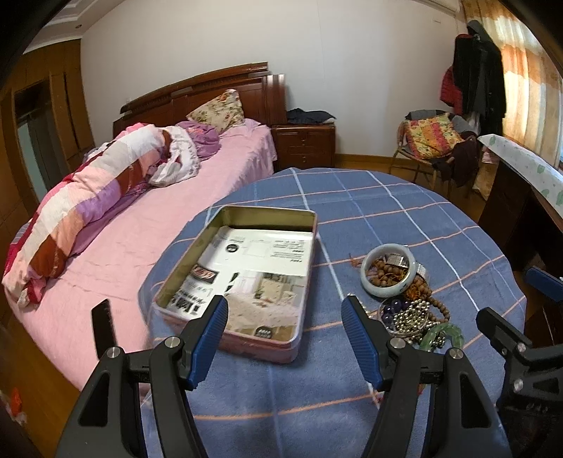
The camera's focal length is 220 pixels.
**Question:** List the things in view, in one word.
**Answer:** Bed, tablecloth, tin, jewelry, chair, cushions, nightstand, blanket, curtain, gripper

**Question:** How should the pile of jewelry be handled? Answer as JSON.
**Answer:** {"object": "pile of jewelry", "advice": "Lift one piece at a time and gently untangle the strands without pulling."}

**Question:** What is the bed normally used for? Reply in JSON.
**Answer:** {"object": "bed", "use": "sleeping and resting"}

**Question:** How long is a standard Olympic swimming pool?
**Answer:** A standard Olympic swimming pool is 50 metres long.

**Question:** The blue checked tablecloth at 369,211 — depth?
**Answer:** 14.5 in

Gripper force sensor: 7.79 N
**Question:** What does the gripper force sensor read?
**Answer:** The gripper force sensor reads 7.79 N.

